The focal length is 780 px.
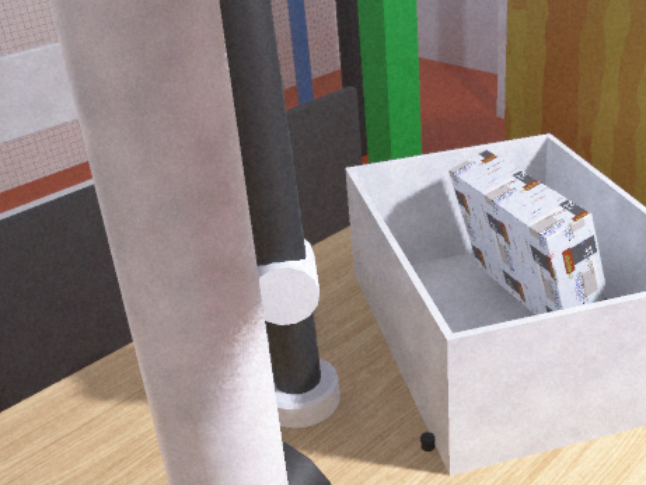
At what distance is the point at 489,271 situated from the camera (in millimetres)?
1052

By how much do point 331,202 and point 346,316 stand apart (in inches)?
20.65

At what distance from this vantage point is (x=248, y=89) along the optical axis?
68.8cm

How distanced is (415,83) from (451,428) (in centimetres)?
175.8

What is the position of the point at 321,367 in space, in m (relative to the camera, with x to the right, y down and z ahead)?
(-0.001, 0.144, 0.898)

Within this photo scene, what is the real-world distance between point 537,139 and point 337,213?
0.560 m

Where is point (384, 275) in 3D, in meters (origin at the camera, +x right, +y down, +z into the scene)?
(0.073, 0.039, 0.920)

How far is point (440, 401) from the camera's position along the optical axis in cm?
76.7

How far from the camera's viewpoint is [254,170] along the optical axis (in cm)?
73.0

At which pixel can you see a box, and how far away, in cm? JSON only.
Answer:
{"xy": [528, 236], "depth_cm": 86.1}

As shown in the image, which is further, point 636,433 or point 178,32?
point 636,433

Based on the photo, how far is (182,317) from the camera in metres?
0.445

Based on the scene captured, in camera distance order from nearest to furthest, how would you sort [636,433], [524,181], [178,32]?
[178,32]
[636,433]
[524,181]

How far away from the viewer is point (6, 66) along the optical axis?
195.2cm

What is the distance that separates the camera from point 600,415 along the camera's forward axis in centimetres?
79.3

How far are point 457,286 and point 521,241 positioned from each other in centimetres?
19.7

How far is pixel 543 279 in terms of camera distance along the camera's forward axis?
0.888 m
